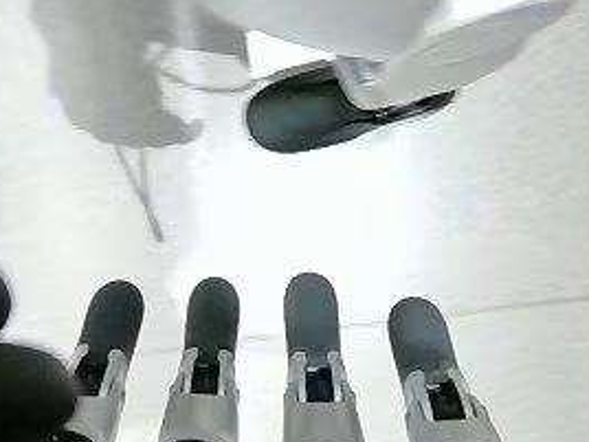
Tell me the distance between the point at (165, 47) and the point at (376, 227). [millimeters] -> The distance is about 220 mm.
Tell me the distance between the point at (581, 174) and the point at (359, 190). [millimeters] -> The distance is about 181 mm.
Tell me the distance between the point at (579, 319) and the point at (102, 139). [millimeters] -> The distance is about 411 mm.
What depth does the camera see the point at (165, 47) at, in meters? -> Maybe 0.487 m.
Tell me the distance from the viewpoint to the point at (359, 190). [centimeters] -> Roughly 52.9 cm from the viewpoint.
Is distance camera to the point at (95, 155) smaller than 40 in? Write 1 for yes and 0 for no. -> 1
